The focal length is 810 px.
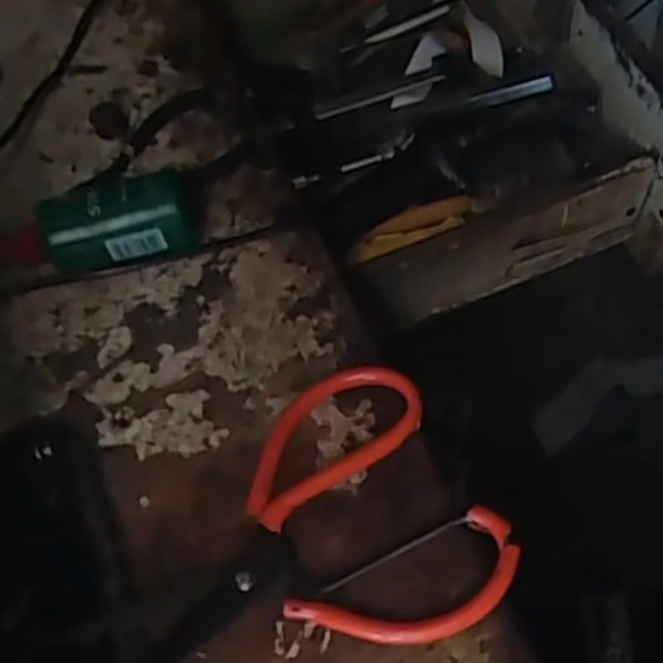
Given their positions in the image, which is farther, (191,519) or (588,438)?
(588,438)

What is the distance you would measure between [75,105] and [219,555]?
11.77 inches

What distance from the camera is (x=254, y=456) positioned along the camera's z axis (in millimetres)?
396

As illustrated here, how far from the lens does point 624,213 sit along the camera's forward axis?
582 millimetres

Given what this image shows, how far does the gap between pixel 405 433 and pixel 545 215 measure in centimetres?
23.3

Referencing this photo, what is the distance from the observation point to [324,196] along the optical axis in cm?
57.3

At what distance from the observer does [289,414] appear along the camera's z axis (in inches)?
15.87

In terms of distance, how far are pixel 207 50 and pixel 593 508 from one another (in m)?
0.82

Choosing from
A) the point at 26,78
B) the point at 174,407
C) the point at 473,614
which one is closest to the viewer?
the point at 473,614

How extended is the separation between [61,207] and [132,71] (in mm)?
132

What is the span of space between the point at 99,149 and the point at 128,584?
258 millimetres

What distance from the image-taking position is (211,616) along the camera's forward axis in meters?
0.36

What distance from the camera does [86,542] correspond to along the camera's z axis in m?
0.39

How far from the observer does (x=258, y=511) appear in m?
0.38

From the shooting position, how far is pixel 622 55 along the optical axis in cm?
54.4

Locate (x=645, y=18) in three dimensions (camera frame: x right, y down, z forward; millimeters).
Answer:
(419, -418, 1053)

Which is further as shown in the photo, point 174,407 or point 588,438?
point 588,438

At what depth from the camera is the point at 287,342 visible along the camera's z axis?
1.398ft

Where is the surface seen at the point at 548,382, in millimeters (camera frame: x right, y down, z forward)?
(327, 78, 1187)

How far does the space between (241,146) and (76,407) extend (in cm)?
18.0

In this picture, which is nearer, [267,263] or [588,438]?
[267,263]

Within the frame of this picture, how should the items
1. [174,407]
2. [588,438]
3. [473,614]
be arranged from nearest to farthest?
[473,614], [174,407], [588,438]

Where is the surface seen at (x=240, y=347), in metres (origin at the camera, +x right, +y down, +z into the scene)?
(-0.047, 0.009, 0.428)
